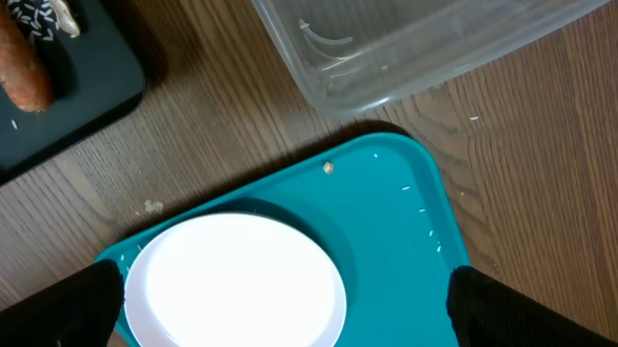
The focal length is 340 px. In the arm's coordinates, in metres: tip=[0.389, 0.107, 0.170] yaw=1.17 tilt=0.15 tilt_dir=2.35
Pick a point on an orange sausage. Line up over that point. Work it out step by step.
Orange sausage: pixel (10, 56)
Going straight down, the gripper lands at: (273, 130)
Offset right in the picture ≈ -0.167 m
Offset up in the picture ≈ 0.055 m
Picture right, in the arm's axes = (cos(yaw), sin(yaw)) = (cos(1.17), sin(1.17)) = (0.390, 0.921)
Picture up, in the arm's axes = (-sin(yaw), cos(yaw)) = (-0.921, 0.390)
Move = offset right × picture right + offset up × picture up = -0.167 × (0.390, 0.921) + 0.055 × (-0.921, 0.390) = (-0.116, -0.132) m
Target = tip + move = (0.389, 0.107) + (-0.116, -0.132) = (0.273, -0.025) m
Distance to move = √((-0.116)² + (-0.132)²) = 0.176 m
Already lined up (within 0.02 m)? 0.176 ≥ 0.02, so no
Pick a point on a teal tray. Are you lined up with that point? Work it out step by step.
Teal tray: pixel (371, 209)
Going straight down, the gripper lands at: (273, 130)
Offset right in the picture ≈ 0.080 m
Offset up in the picture ≈ -0.066 m
Picture right, in the arm's axes = (cos(yaw), sin(yaw)) = (cos(1.17), sin(1.17)) = (0.390, 0.921)
Picture up, in the arm's axes = (-sin(yaw), cos(yaw)) = (-0.921, 0.390)
Move = offset right × picture right + offset up × picture up = 0.080 × (0.390, 0.921) + (-0.066) × (-0.921, 0.390) = (0.092, 0.048) m
Target = tip + move = (0.389, 0.107) + (0.092, 0.048) = (0.481, 0.155) m
Distance to move = √(0.092² + 0.048²) = 0.104 m
Lined up (within 0.02 m)? 0.104 ≥ 0.02, so no
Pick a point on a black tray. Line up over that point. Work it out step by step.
Black tray: pixel (92, 64)
Going straight down, the gripper lands at: (273, 130)
Offset right in the picture ≈ -0.128 m
Offset up in the picture ≈ 0.049 m
Picture right, in the arm's axes = (cos(yaw), sin(yaw)) = (cos(1.17), sin(1.17)) = (0.390, 0.921)
Picture up, in the arm's axes = (-sin(yaw), cos(yaw)) = (-0.921, 0.390)
Move = offset right × picture right + offset up × picture up = -0.128 × (0.390, 0.921) + 0.049 × (-0.921, 0.390) = (-0.095, -0.099) m
Target = tip + move = (0.389, 0.107) + (-0.095, -0.099) = (0.294, 0.008) m
Distance to move = √((-0.095)² + (-0.099)²) = 0.137 m
Already lined up (within 0.02 m)? 0.137 ≥ 0.02, so no
